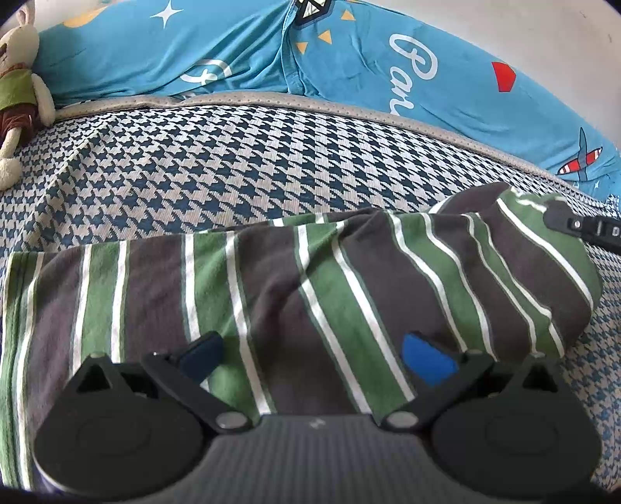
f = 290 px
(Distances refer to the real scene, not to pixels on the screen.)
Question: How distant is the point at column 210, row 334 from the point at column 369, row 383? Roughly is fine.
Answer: 8 cm.

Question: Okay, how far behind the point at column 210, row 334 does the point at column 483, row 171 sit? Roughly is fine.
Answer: 20 cm.

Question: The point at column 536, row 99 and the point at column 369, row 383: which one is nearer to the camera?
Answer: The point at column 369, row 383.

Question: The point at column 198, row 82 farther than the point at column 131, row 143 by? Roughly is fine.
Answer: 7 cm.

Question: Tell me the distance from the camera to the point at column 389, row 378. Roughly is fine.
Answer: 14 cm.

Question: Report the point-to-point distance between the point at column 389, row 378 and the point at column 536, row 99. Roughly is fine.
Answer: 54 cm.

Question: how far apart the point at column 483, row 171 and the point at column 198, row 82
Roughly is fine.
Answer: 39 cm.

